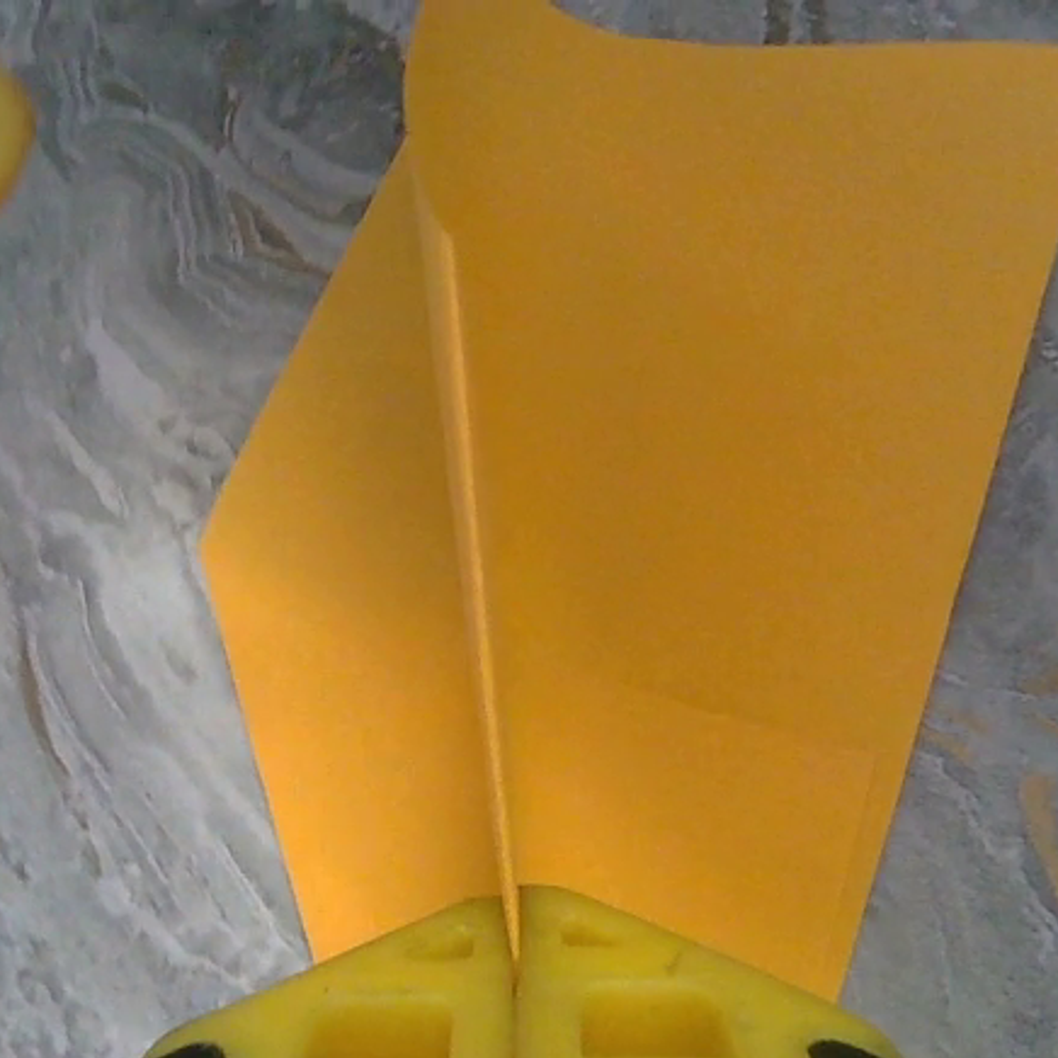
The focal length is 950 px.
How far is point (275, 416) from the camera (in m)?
0.14
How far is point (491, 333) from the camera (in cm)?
13.6
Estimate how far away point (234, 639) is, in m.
0.13
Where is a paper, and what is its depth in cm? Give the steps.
Pixel: (586, 547)
Endpoints: (280, 381), (956, 578)
Apparent size = sqrt((956 - 280)**2 + (578 - 381)**2) = 704 px
True size ~ 9.8 cm
Distance from the camera = focal length * true size / apparent size = 950 * 9.8 / 704 = 13.2 cm
